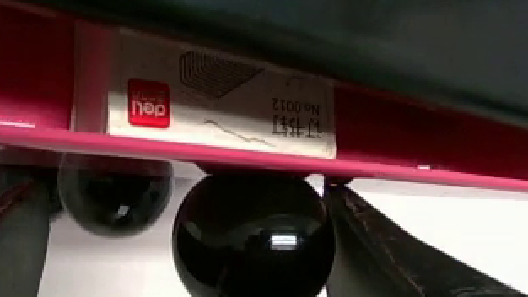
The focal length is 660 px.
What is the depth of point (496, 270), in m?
0.425
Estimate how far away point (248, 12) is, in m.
0.090
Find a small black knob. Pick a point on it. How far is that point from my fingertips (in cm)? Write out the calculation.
Where the fingertips would meet: pixel (180, 199), depth ≈ 14.9 cm
Small black knob: pixel (253, 235), depth ≈ 12.2 cm
Forward = object depth - fingertip depth = 12.2 - 14.9 = -2.7 cm
Right of the fingertips ≈ 1.4 cm
Down from the fingertips ≈ 0.4 cm
Distance = √(forward² + right² + down²) = √((-2.7)² + 1.4² + 0.4²) = 3.1 cm
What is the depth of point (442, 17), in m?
0.112
